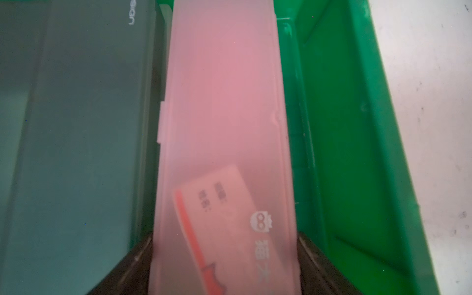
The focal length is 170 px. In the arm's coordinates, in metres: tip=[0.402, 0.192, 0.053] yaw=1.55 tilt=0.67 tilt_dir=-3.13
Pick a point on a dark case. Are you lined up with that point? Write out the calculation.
Dark case: pixel (76, 128)
Spot straight below the gripper: (230, 241)
Gap right in the picture ≈ -0.097 m
Gap up in the picture ≈ 0.062 m
Picture right, in the arm's axes = (cos(yaw), sin(yaw)) = (cos(1.55), sin(1.55)) = (0.021, 1.000)
Picture up, in the arm's axes = (-sin(yaw), cos(yaw)) = (-1.000, 0.021)
Move = gap right · picture right + gap up · picture up = -0.097 · (0.021, 1.000) + 0.062 · (-1.000, 0.021) = (-0.064, -0.096) m
New position = tip + move = (0.402, 0.192) + (-0.064, -0.096) = (0.338, 0.096) m
Length of the move = √((-0.064)² + (-0.096)²) = 0.115 m
Lined up (within 0.02 m)? 0.115 ≥ 0.02, so no
